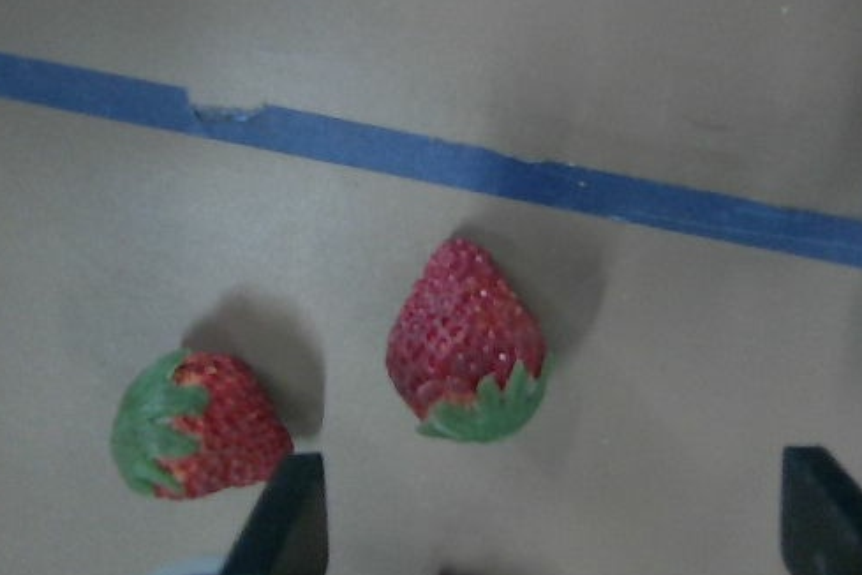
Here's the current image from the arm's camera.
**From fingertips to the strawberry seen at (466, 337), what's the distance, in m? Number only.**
0.034

